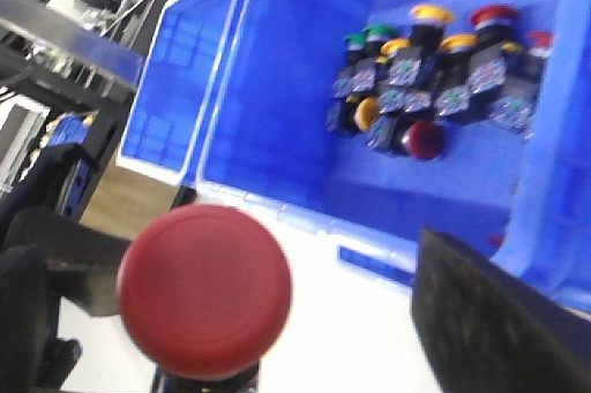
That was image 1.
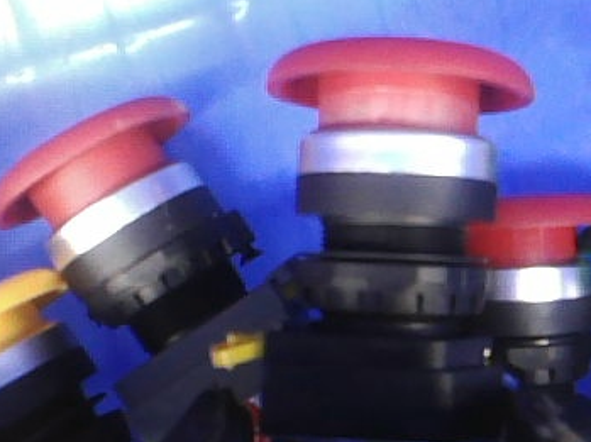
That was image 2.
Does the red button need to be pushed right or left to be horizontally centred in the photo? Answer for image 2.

Left.

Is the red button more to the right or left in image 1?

Left.

